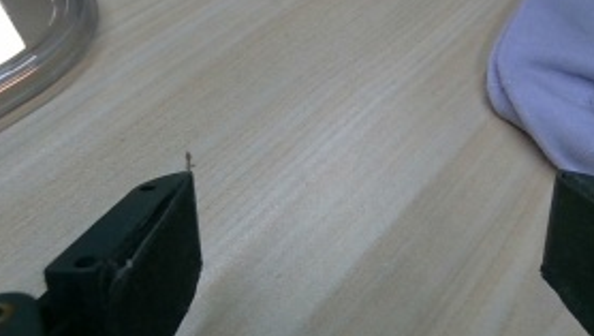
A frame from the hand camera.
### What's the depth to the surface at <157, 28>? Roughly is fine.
16 centimeters

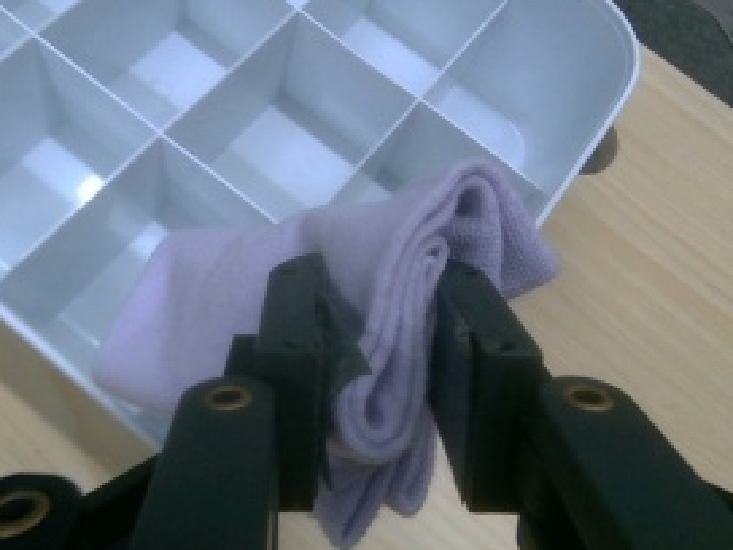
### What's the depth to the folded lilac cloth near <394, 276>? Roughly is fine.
9 centimeters

